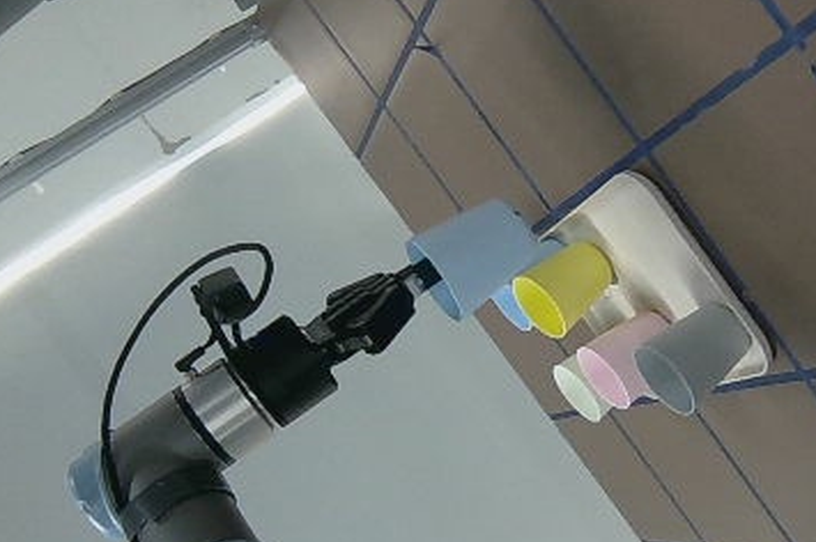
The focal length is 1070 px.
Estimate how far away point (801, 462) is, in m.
1.031
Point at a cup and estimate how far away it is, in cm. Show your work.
Location: (683, 361)
Endpoints: (653, 393), (733, 313)
Apparent size = sqrt((733 - 653)^2 + (393 - 313)^2) = 113 px
Actual size ≈ 10.4 cm
Distance = focal length * actual size / apparent size = 1070 * 10.4 / 113 = 98.5 cm
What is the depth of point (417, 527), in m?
2.732
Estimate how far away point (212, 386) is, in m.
0.826
